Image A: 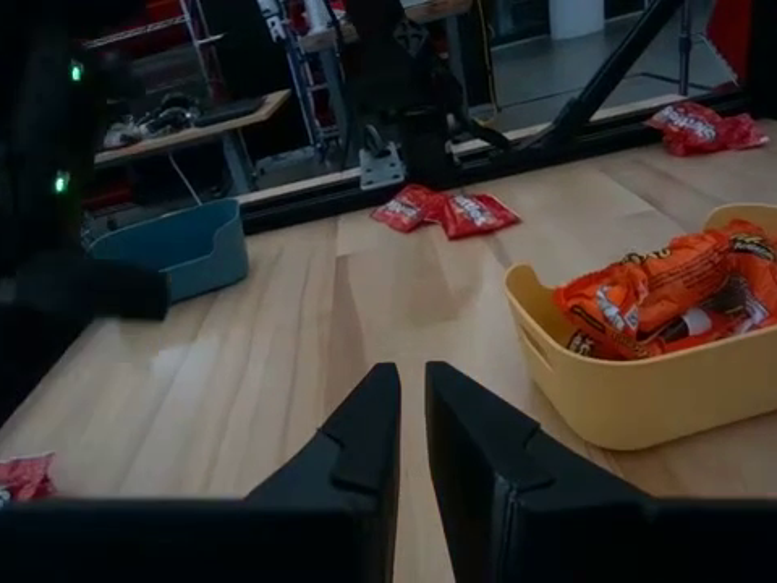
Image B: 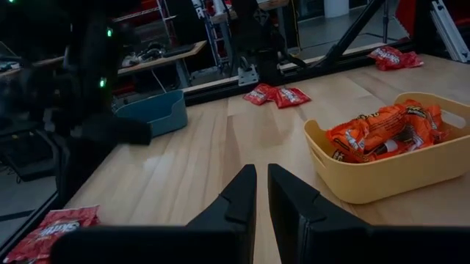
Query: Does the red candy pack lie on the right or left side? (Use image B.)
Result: right
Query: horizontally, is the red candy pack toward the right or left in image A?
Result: right
